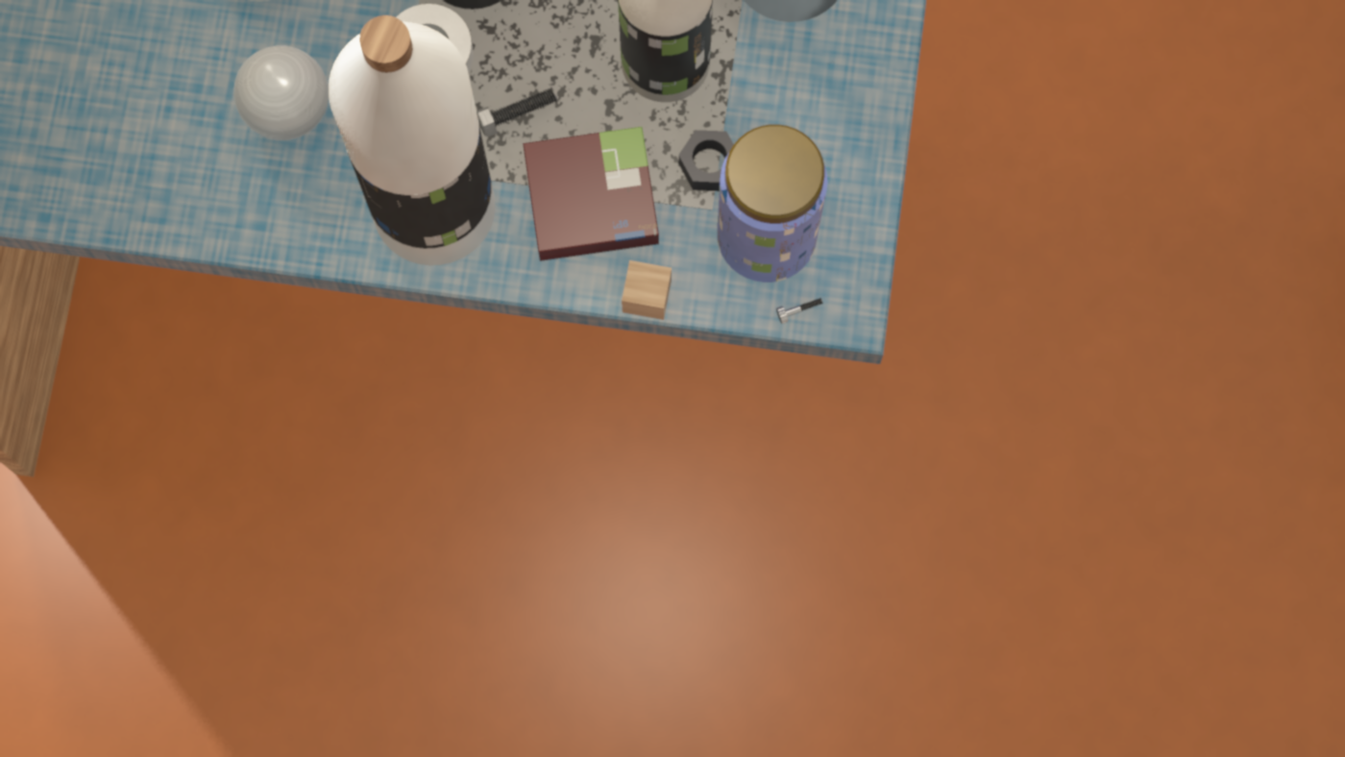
From the camera's viewpoint, the closer of the bolt near (513, 110) and the point at (937, 71) is the bolt near (513, 110).
Measured in 3D, the distance from the jar near (770, 203) to the bolt near (513, 110) is 0.25 m.
In the real scene, the nut near (696, 146) and the block near (647, 290) are separated by 0.12 m, point to point.
The estimated depth of the nut near (696, 146) from the camera is 1.73 m.
The camera is separated from the block near (647, 290) by 1.69 m.
